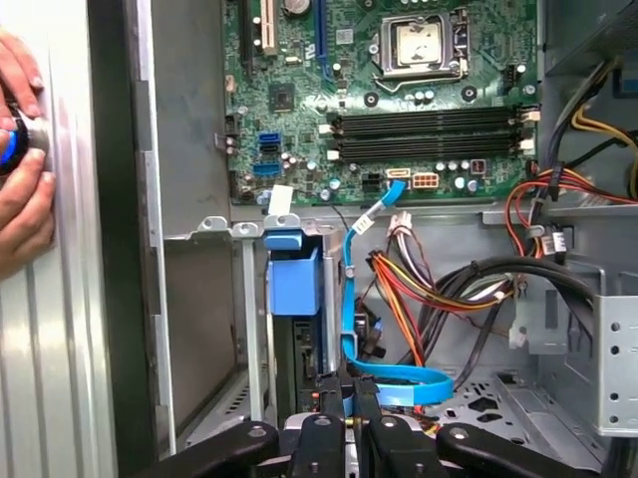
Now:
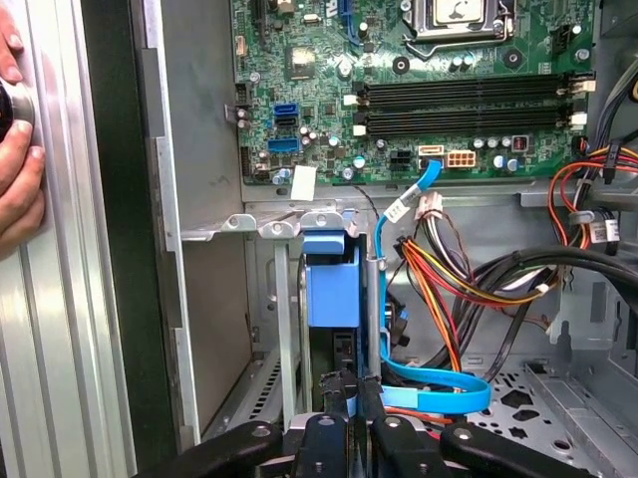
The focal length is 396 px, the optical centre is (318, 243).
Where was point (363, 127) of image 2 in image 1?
[336, 153]
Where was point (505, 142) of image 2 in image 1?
[464, 165]
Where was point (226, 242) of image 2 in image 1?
[215, 256]
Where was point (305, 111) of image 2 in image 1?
[287, 139]
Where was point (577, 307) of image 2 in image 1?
[532, 313]
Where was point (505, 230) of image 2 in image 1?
[470, 246]
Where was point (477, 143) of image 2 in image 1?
[438, 167]
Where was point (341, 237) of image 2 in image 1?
[298, 236]
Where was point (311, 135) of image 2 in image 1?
[291, 160]
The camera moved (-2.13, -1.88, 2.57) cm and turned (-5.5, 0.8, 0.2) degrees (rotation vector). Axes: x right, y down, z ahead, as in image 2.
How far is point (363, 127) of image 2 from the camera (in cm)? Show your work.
Same point in image 1: (336, 153)
Lens distortion: small
Corrected for the turn = (336, 153) rotated by (5.5, -0.8, -0.2) degrees = (330, 112)
Disparity in x = 330 - 363 = -33 px
Pixels from centre = 330 - 318 = 12 px
Depth = (focal length × move right - pixels from centre × move ahead) / disparity = (396 × (-2.13) - 12 × 2.57) / (-33) = (-843.48 - 30.84) / (-33) = -874.32 / (-33) = 26.5 cm
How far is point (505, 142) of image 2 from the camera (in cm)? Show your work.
Same point in image 1: (464, 165)
Lens distortion: small
Corrected for the turn = (464, 165) rotated by (5.5, -0.8, -0.2) degrees = (461, 125)
Disparity in x = 461 - 505 = -44 px
Pixels from centre = 461 - 318 = 143 px
Depth = (focal length × move right - pixels from centre × move ahead) / disparity = (396 × (-2.13) - 143 × 2.57) / (-44) = (-843.48 - 367.51) / (-44) = -1210.99 / (-44) = 27.5 cm
